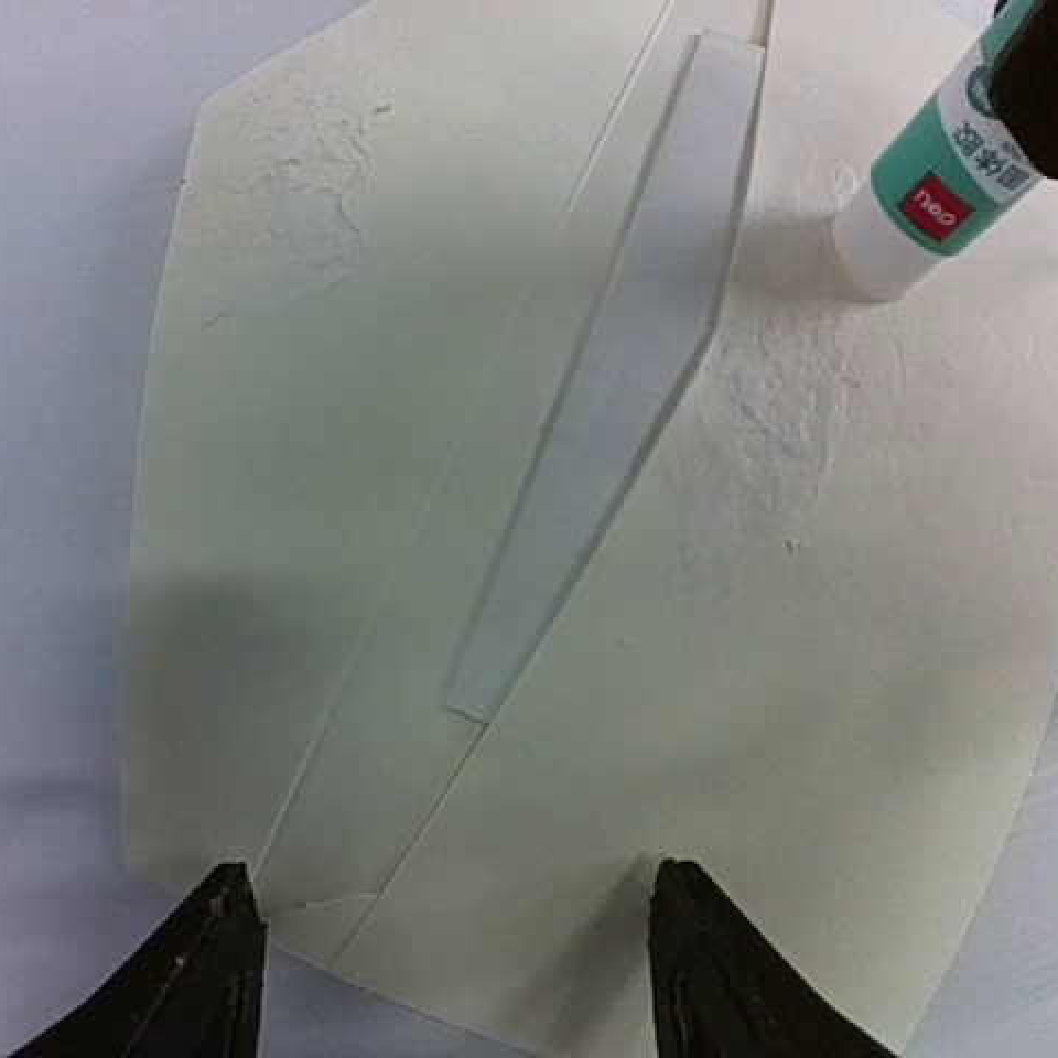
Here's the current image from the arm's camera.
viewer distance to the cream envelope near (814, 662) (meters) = 0.10
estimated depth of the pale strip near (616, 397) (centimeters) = 11
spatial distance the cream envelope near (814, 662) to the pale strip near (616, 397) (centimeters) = 5
